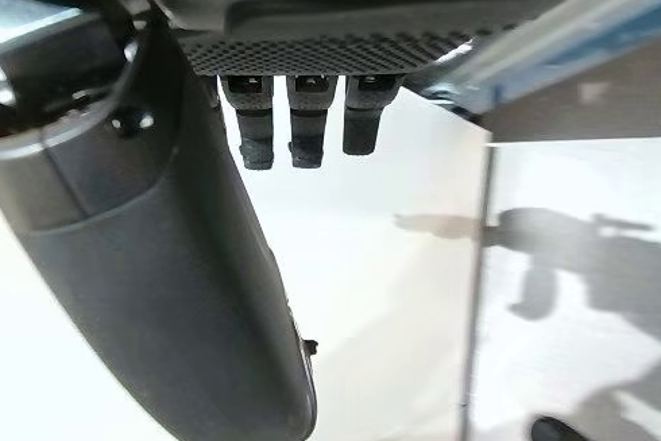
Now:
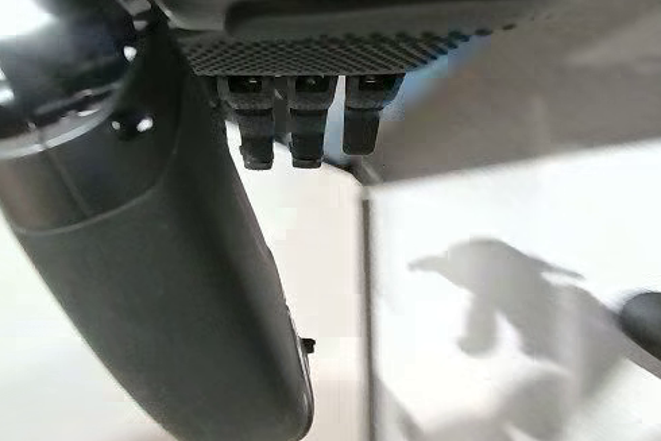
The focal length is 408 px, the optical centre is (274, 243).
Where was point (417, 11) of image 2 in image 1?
on the gripper
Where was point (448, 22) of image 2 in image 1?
on the gripper
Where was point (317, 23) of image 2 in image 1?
on the gripper
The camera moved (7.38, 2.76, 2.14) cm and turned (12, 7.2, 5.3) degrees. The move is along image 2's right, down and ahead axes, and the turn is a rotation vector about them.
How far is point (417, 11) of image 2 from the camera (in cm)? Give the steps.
Match in image 1: it moves with the camera, so can't triangulate
Estimated depth ~ 6.2 cm
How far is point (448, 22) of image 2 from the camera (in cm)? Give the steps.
Match in image 1: it moves with the camera, so can't triangulate
Estimated depth ~ 6.7 cm
